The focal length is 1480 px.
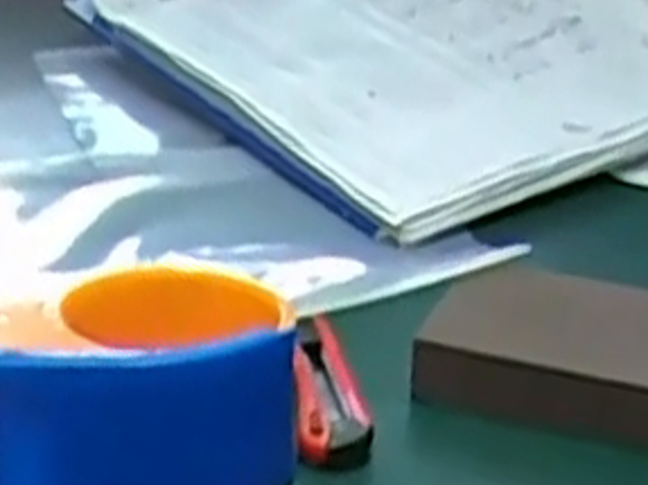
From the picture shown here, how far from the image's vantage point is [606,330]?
55.1 centimetres

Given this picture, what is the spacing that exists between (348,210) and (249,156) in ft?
0.251

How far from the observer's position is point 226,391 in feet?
1.503

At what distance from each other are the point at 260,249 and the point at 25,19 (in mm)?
456

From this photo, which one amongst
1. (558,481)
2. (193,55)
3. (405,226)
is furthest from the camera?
(193,55)

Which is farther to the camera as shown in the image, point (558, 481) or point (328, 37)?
point (328, 37)

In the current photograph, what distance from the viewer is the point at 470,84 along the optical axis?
75.8 cm

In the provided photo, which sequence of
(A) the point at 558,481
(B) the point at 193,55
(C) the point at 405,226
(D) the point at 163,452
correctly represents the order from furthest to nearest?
(B) the point at 193,55 → (C) the point at 405,226 → (A) the point at 558,481 → (D) the point at 163,452

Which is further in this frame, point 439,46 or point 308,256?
point 439,46

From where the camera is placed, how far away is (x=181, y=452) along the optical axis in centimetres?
45.7

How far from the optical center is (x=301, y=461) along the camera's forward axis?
0.490 m

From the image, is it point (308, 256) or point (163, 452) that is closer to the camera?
point (163, 452)

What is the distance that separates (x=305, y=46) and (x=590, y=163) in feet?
0.573

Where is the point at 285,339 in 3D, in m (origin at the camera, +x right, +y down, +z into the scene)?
(-0.012, 0.031, 0.469)

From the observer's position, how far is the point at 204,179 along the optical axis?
0.705 m

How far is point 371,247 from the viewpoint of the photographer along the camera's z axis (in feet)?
2.117

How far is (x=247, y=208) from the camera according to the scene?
68.4cm

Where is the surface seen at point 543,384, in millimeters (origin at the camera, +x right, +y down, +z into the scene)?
(76, 50, 511)

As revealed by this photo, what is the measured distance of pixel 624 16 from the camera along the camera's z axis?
0.828 meters

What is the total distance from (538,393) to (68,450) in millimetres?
165

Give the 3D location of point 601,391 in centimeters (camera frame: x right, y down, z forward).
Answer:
(9.5, 5.1, 49.9)

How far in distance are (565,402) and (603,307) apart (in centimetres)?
5.7

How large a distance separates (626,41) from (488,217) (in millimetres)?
182
